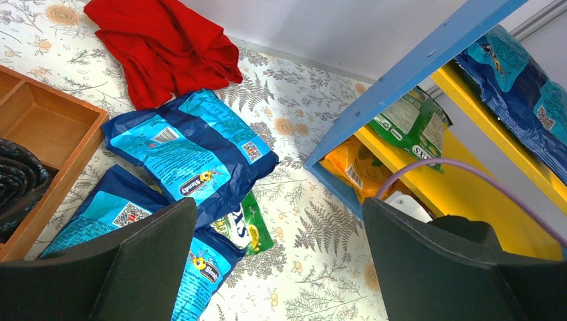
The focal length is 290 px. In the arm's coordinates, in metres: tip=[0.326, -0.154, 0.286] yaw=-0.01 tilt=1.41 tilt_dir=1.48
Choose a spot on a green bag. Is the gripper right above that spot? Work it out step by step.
Green bag: at (241, 225)
Where the gripper would land: (178, 272)
Error right in the image ≈ 0.068 m
Error up in the image ≈ 0.065 m
Image right, in the arm's axes = (cos(yaw), sin(yaw)) = (cos(-0.01), sin(-0.01)) = (1.000, -0.010)
Image up, in the arm's axes = (-sin(yaw), cos(yaw)) = (0.010, 1.000)
Move = error right × image right + error up × image up = 0.068 × (1.000, -0.010) + 0.065 × (0.010, 1.000) = (0.069, 0.064) m
Target = tip + move = (0.326, -0.154) + (0.069, 0.064) = (0.395, -0.090) m
Length of the move = √(0.069² + 0.064²) = 0.094 m
Lined up (within 0.02 m)? 0.094 ≥ 0.02, so no
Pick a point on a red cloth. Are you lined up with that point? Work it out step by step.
Red cloth: at (176, 53)
Where the gripper would land: (178, 272)
Error right in the image ≈ -0.070 m
Error up in the image ≈ 0.310 m
Image right, in the arm's axes = (cos(yaw), sin(yaw)) = (cos(-0.01), sin(-0.01)) = (1.000, -0.010)
Image up, in the arm's axes = (-sin(yaw), cos(yaw)) = (0.010, 1.000)
Move = error right × image right + error up × image up = -0.070 × (1.000, -0.010) + 0.310 × (0.010, 1.000) = (-0.067, 0.311) m
Target = tip + move = (0.326, -0.154) + (-0.067, 0.311) = (0.259, 0.157) m
Length of the move = √((-0.067)² + 0.311²) = 0.318 m
Lined up (within 0.02 m)? 0.318 ≥ 0.02, so no
